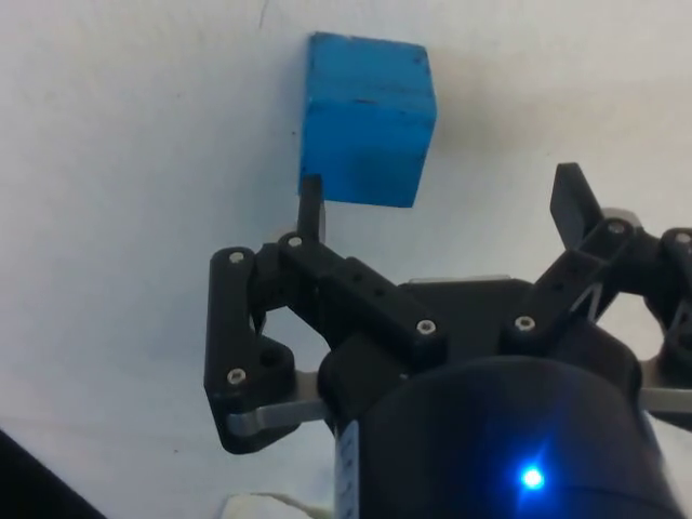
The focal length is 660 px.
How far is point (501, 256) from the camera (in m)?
0.378
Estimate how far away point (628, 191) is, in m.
0.343
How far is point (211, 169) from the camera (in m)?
0.327
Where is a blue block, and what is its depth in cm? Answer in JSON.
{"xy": [368, 120], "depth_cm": 24.9}
